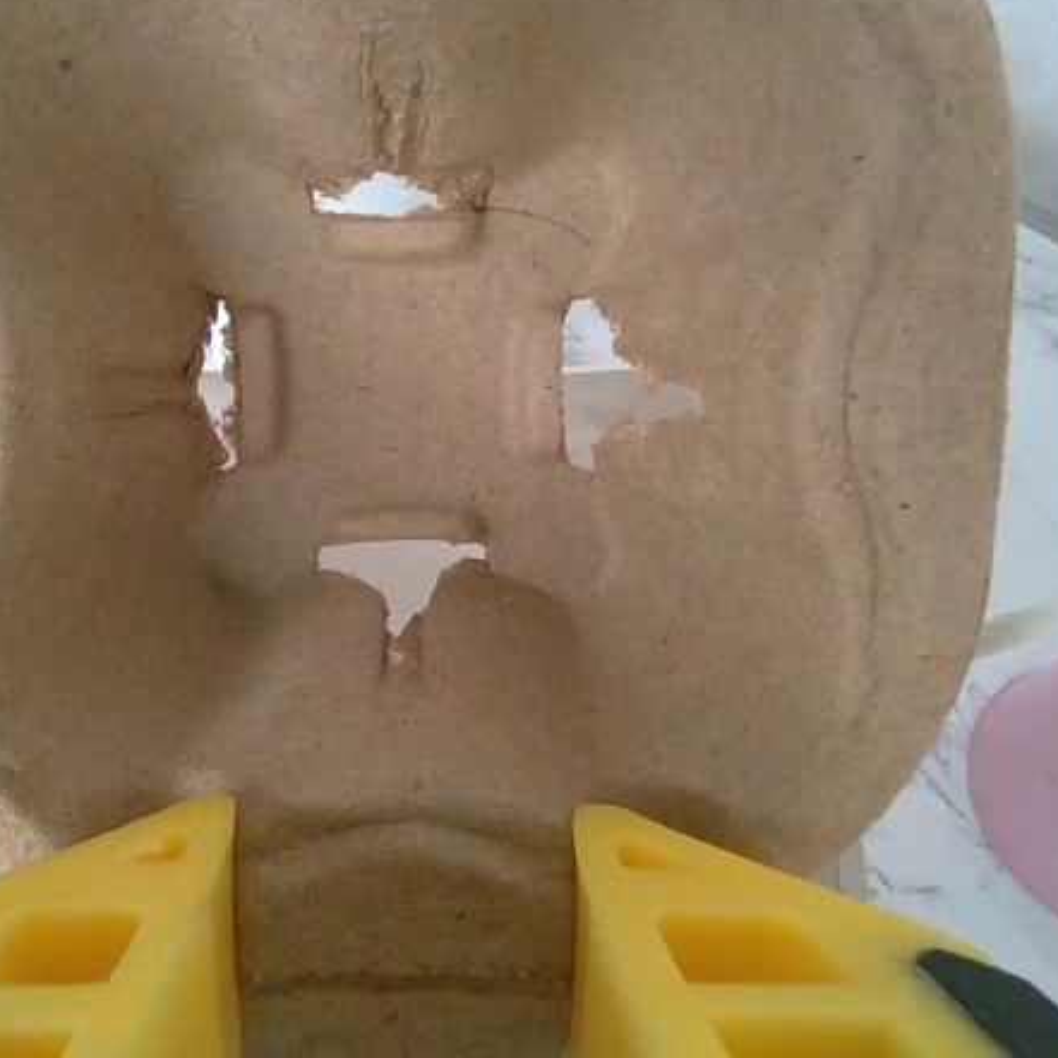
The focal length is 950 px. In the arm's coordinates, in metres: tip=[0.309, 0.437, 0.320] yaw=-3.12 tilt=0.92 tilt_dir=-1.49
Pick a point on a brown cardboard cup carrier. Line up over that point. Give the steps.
Brown cardboard cup carrier: pixel (716, 121)
Spot straight below the gripper: (402, 849)
Offset right in the image ≈ 0.032 m
Offset up in the image ≈ 0.060 m
Image right, in the arm's axes = (cos(yaw), sin(yaw)) = (cos(-3.12), sin(-3.12)) = (-1.000, -0.022)
Image up, in the arm's axes = (-sin(yaw), cos(yaw)) = (0.022, -1.000)
Move = offset right × image right + offset up × image up = 0.032 × (-1.000, -0.022) + 0.060 × (0.022, -1.000) = (-0.031, -0.061) m
New position = tip + move = (0.309, 0.437) + (-0.031, -0.061) = (0.278, 0.376) m
Distance to move = √((-0.031)² + (-0.061)²) = 0.068 m
Lined up to begin with (within 0.02 m)? 0.068 ≥ 0.02, so no
